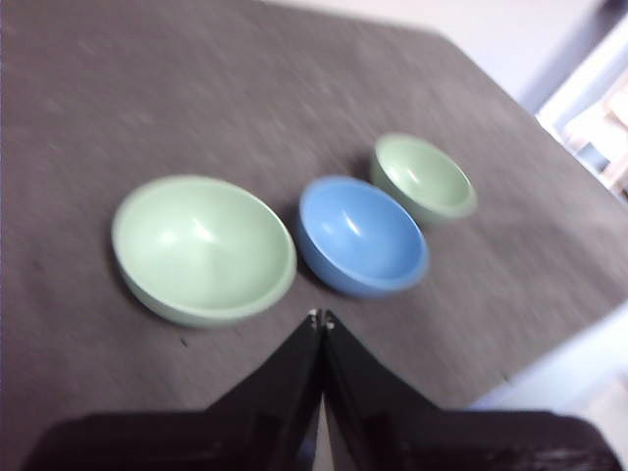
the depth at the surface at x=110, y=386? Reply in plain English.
The depth is 30.1 cm.

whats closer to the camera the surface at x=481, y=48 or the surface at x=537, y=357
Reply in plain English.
Looks like the surface at x=537, y=357.

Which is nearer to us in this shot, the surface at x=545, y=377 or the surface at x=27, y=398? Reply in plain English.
It's the surface at x=27, y=398.

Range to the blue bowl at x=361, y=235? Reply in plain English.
I'd estimate 49.6 cm.

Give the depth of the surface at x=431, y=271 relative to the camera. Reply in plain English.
The camera is 52.4 cm from the surface at x=431, y=271.

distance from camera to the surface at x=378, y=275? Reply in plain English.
45.9 cm or so.

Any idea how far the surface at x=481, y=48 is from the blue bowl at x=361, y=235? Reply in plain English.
They're about 104.3 cm apart.

